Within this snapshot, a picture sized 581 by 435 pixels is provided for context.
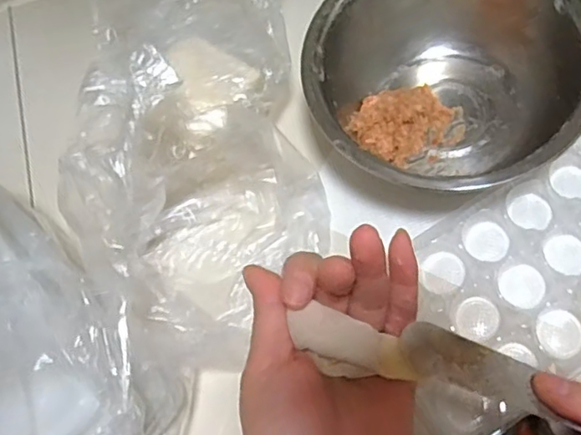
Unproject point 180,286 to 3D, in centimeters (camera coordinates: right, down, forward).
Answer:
(-8.2, 5.4, 46.6)

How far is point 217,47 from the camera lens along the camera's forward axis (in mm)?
476

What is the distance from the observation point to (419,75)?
0.467 m

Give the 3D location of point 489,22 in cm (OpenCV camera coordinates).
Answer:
(17.0, -16.6, 45.6)

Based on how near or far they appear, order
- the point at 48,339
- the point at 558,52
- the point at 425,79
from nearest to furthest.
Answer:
the point at 48,339
the point at 558,52
the point at 425,79

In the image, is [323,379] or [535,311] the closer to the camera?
[323,379]

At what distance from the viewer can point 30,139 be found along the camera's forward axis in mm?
561

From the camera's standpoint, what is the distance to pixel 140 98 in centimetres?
37.4

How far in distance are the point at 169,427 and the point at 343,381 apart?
19.5 cm

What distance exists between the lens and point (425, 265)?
429 mm

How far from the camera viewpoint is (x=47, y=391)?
37.6 centimetres

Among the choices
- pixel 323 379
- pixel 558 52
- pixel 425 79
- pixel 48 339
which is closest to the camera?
pixel 323 379

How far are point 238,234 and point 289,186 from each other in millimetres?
61

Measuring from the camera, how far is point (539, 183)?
16.63 inches

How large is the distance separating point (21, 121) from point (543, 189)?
1.549 feet

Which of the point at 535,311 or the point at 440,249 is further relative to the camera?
the point at 440,249

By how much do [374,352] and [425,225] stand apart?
0.209 metres

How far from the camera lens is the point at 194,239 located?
0.480 m

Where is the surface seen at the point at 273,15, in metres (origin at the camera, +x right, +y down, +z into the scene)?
(-0.010, -0.161, 0.454)

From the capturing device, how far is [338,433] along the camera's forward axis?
0.232 m

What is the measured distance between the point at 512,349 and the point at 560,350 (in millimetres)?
40

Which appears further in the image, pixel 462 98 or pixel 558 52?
pixel 462 98

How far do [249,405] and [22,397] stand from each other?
0.648 ft
